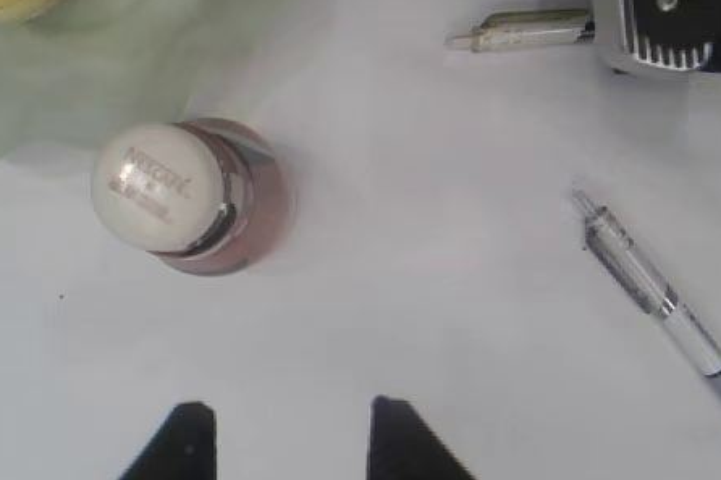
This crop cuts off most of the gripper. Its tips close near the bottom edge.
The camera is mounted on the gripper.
forward reach from the gripper tips to the silver pen at [615, 248]: 21.7 cm
L/R offset from the gripper to the silver pen at [615, 248]: 14.0 cm right
